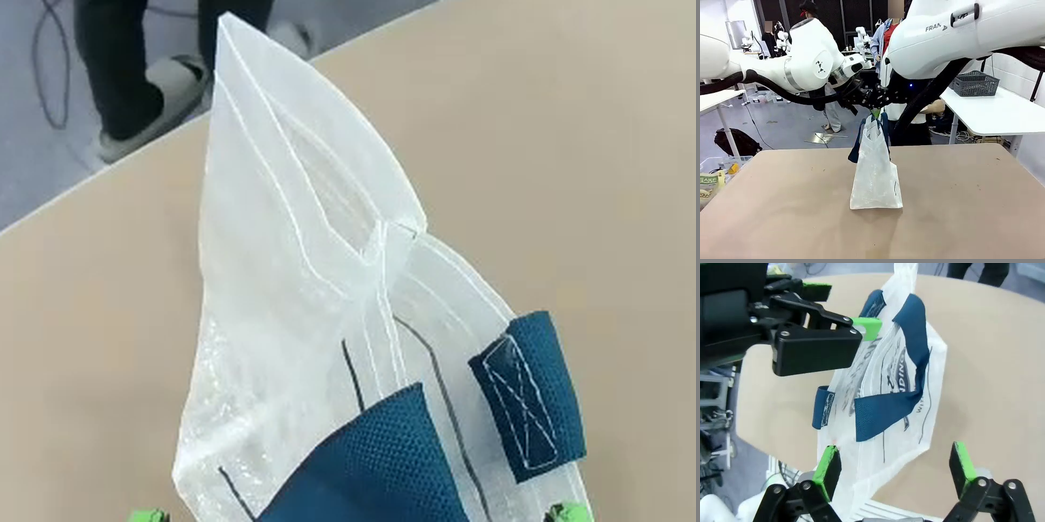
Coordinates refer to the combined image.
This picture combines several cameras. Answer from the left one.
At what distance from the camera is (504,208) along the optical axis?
18.55 inches

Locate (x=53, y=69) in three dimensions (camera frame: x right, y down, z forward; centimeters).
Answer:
(-63.1, -42.4, 134.9)

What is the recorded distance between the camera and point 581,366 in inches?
17.65

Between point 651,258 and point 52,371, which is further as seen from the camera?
point 651,258

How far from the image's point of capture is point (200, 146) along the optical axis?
0.451 meters

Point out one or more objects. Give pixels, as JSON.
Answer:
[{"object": "blue handle", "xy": [359, 502]}, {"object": "bag", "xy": [321, 332]}]

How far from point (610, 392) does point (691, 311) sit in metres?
0.099

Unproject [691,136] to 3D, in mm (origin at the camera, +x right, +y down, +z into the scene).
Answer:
(283, -109, 515)

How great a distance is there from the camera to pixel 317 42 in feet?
4.714

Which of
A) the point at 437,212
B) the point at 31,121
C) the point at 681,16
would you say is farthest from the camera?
the point at 31,121

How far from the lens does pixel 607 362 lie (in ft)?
1.484

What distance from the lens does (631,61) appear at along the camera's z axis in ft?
1.722

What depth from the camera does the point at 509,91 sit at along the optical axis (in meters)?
0.498

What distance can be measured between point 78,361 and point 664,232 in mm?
429

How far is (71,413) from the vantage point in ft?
1.287

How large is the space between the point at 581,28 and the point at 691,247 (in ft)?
0.653

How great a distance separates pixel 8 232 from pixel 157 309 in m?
0.118

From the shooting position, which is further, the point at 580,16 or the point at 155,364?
the point at 580,16
